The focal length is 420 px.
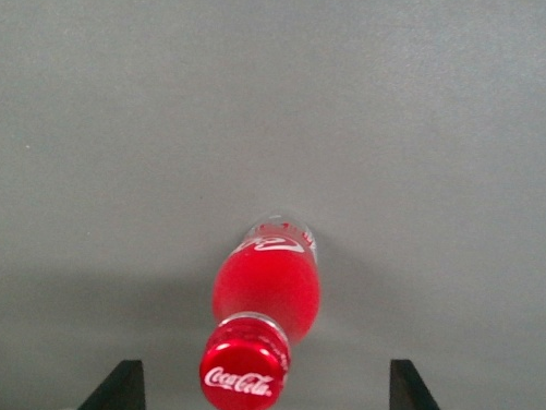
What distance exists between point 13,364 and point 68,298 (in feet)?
0.243

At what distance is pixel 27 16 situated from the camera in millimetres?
304

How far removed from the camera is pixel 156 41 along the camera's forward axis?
29.9 centimetres

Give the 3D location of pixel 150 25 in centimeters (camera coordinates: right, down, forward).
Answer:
(-8.4, -12.4, 29.8)

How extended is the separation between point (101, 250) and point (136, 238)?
29 millimetres

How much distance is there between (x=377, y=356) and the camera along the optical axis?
310 mm

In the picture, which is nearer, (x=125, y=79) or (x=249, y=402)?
(x=249, y=402)

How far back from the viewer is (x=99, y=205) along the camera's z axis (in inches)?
12.35

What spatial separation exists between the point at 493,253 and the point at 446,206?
4.9 cm

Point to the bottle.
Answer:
(261, 311)

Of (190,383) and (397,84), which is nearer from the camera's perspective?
(397,84)

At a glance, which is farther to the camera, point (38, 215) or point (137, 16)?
point (38, 215)

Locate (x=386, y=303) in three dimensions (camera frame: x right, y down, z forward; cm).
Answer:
(8.4, 7.3, 30.5)

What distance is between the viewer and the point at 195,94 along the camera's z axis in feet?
0.986

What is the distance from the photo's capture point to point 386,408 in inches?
12.34

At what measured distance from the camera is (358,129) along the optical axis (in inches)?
11.60

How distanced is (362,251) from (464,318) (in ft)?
0.304

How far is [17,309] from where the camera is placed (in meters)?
0.327
